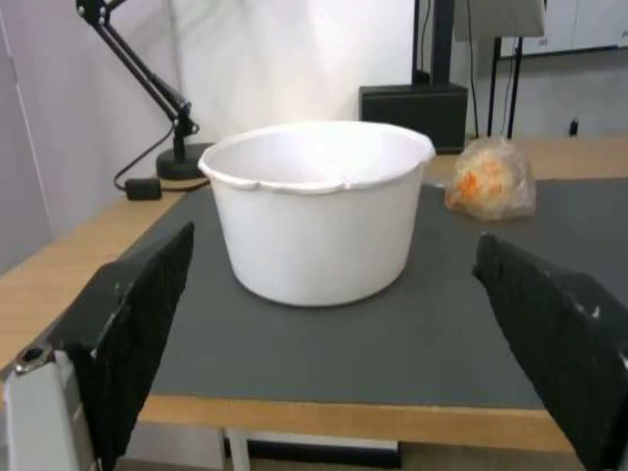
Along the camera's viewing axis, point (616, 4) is 245.9cm out.
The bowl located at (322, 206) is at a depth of 28.7cm.
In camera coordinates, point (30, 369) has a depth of 7.0cm.
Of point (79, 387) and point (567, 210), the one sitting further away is point (567, 210).
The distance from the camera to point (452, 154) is 72.6cm.
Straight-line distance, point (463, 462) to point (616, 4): 261.7cm.
